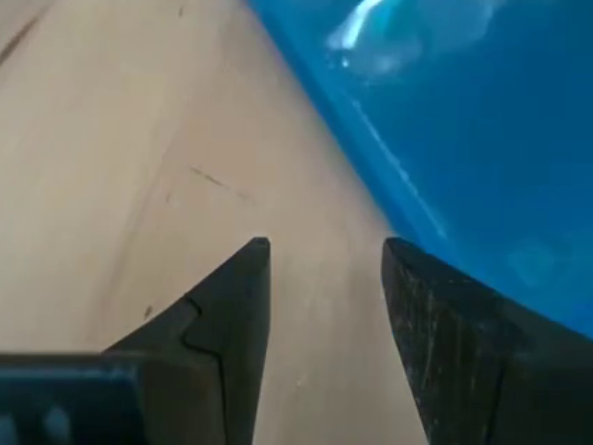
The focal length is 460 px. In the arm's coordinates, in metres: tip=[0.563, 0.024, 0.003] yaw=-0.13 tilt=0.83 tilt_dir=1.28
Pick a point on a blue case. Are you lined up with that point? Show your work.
Blue case: at (521, 99)
Going straight down, the gripper lands at: (315, 276)
Gap right in the picture ≈ 0.069 m
Gap up in the picture ≈ 0.060 m
Picture right, in the arm's axes = (cos(yaw), sin(yaw)) = (cos(-0.13), sin(-0.13)) = (0.992, -0.130)
Picture up, in the arm's axes = (-sin(yaw), cos(yaw)) = (0.130, 0.992)
Move = gap right · picture right + gap up · picture up = 0.069 · (0.992, -0.130) + 0.060 · (0.130, 0.992) = (0.076, 0.051) m
Target = tip + move = (0.563, 0.024) + (0.076, 0.051) = (0.639, 0.075) m
Distance to move = √(0.076² + 0.051²) = 0.092 m
Lined up (within 0.02 m)? 0.092 ≥ 0.02, so no
